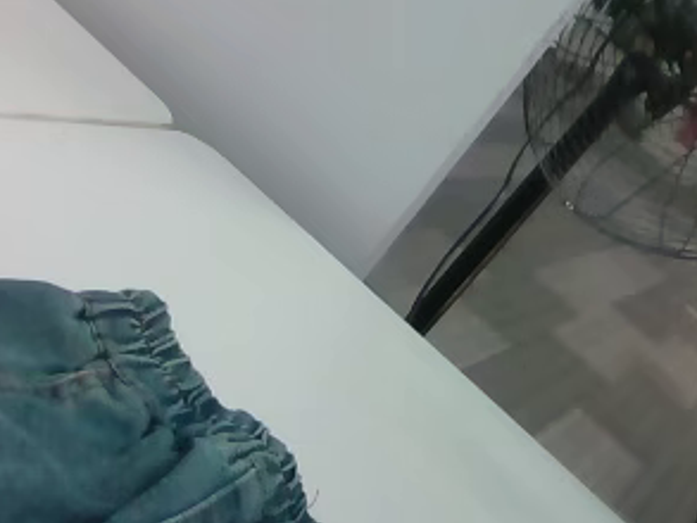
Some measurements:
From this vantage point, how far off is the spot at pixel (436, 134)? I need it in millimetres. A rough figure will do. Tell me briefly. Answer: Its depth is about 915 mm.
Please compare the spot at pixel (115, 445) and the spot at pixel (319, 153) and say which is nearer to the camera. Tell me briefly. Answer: The spot at pixel (115, 445) is nearer.
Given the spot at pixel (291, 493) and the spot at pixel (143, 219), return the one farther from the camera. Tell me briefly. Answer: The spot at pixel (143, 219) is more distant.
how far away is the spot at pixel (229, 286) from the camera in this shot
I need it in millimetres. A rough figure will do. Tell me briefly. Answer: 754 mm from the camera.
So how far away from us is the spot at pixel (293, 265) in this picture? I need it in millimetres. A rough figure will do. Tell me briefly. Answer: It's 843 mm away.
